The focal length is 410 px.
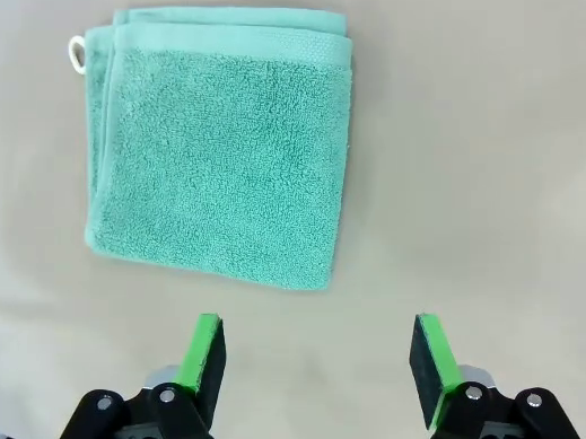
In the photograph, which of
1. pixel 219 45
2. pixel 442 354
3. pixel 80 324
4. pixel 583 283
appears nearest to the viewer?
pixel 442 354

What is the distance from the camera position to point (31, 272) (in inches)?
12.77

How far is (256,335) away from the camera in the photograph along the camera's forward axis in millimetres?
313

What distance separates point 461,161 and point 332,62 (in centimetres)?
10.7

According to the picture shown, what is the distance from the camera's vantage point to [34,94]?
0.274 m

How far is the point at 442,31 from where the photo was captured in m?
0.232

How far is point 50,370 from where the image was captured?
361 mm

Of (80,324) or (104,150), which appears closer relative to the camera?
(104,150)

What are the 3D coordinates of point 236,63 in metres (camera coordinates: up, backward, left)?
(0.098, -0.245, 0.036)

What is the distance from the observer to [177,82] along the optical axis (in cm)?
25.7

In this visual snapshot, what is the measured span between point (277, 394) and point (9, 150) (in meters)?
0.313

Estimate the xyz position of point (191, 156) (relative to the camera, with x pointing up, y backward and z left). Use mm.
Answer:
(43, -274, 70)

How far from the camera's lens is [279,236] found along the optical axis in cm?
28.0

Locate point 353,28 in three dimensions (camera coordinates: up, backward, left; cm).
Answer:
(12.1, -23.9, -3.8)

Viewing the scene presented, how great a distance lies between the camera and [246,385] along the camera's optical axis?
329mm

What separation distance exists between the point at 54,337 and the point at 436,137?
381 mm

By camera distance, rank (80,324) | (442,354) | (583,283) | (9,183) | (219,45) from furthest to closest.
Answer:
(80,324), (9,183), (583,283), (219,45), (442,354)

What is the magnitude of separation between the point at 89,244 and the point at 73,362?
0.491 feet

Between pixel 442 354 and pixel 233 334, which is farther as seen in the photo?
pixel 233 334

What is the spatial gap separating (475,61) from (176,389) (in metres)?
0.250

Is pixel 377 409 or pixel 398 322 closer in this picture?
pixel 398 322

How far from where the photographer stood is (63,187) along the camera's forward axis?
29.5cm

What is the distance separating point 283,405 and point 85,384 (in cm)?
20.6
